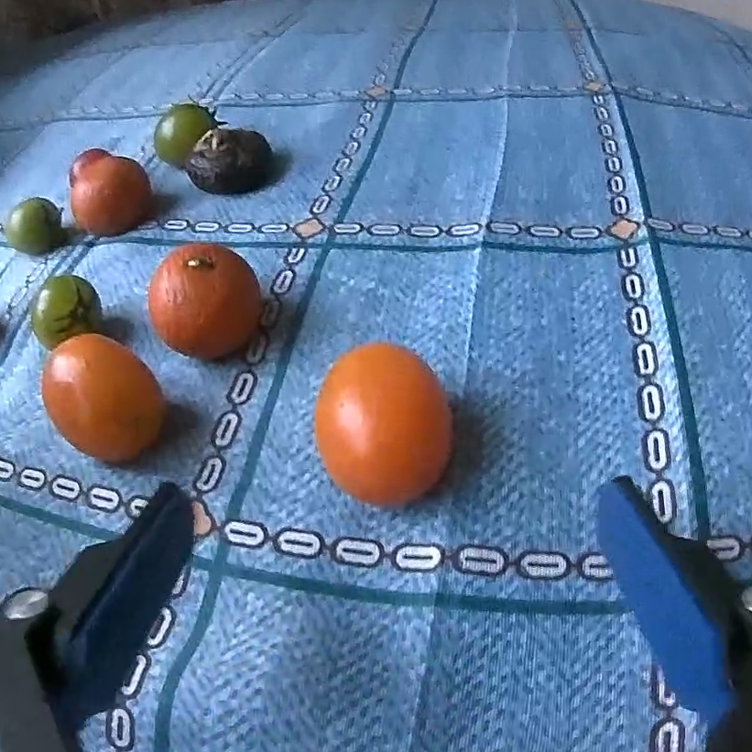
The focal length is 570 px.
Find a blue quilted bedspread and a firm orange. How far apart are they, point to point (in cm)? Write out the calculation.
Blue quilted bedspread: at (652, 267), depth ~ 18.9 cm
Firm orange: at (382, 411), depth ~ 13.1 cm
Gap across the image ~ 10.5 cm
Depth gap = 18.9 - 13.1 = 5.8 cm
Distance = sqrt(gap across the image**2 + depth gap**2) = sqrt(10.5**2 + 5.8**2) = 12.0 cm
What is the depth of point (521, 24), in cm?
38.4
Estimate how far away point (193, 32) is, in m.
0.434
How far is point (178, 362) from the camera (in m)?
0.184
